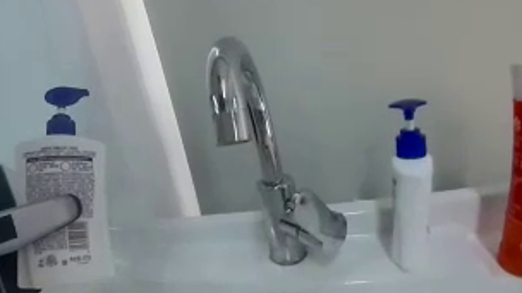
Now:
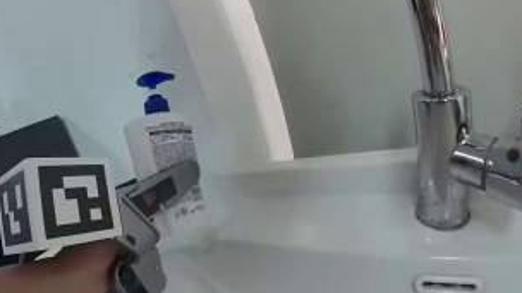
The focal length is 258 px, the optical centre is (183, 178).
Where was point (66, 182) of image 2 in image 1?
moved
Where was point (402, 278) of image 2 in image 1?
out of view
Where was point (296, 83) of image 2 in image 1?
[198, 152]
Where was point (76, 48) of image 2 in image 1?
[19, 107]
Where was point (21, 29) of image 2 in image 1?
out of view
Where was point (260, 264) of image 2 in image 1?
[162, 292]
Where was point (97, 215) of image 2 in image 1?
moved
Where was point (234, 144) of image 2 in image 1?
[147, 201]
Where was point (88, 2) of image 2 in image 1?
[34, 72]
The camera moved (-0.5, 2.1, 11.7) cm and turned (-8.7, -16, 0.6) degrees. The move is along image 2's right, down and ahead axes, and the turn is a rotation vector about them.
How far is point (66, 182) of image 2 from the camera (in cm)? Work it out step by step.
Match in image 1: it moved, so can't triangulate
Depth ~ 17.0 cm
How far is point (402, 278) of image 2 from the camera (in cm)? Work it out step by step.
Match in image 1: out of view, so can't triangulate
Depth ~ 16.0 cm
